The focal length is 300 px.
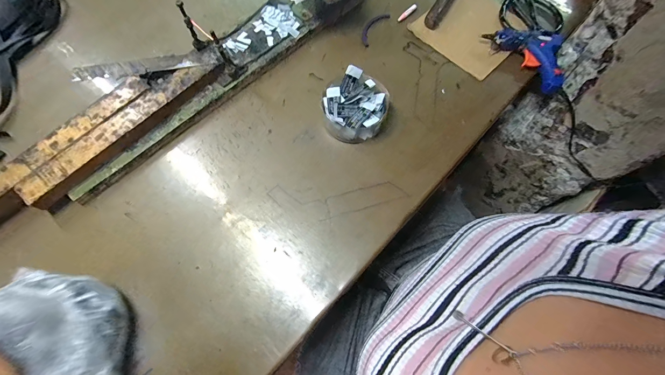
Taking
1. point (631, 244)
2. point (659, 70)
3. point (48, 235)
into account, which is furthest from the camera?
point (48, 235)

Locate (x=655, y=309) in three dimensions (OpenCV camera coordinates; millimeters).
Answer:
(155, 59, 144)

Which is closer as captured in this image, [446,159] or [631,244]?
[631,244]

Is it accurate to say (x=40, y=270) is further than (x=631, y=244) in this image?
Yes

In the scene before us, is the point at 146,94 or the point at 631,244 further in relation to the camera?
the point at 146,94

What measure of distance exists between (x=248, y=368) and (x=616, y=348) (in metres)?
0.335

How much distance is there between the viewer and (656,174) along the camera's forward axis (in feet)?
1.916

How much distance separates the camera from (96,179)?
414 millimetres

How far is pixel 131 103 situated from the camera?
43.1 centimetres

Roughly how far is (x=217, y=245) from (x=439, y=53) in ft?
1.528

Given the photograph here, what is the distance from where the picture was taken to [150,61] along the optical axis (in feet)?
1.492

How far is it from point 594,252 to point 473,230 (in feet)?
0.323

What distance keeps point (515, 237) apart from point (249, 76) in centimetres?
43.2

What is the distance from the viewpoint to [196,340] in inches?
14.15

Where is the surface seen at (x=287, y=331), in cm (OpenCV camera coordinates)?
(-5.4, 17.2, 35.7)

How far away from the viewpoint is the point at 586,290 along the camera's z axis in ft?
0.559

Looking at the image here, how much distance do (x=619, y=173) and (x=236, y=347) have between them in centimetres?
63.3

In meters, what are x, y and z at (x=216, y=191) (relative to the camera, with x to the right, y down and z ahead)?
(-0.166, 0.005, 0.427)

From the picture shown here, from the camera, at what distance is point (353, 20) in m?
0.526

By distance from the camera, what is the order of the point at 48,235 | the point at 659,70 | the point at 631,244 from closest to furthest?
1. the point at 631,244
2. the point at 659,70
3. the point at 48,235

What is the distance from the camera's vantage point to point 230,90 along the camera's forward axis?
47.7 cm

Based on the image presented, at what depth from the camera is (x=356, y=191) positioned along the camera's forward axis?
42.1 cm

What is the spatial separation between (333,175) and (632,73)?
0.407 m
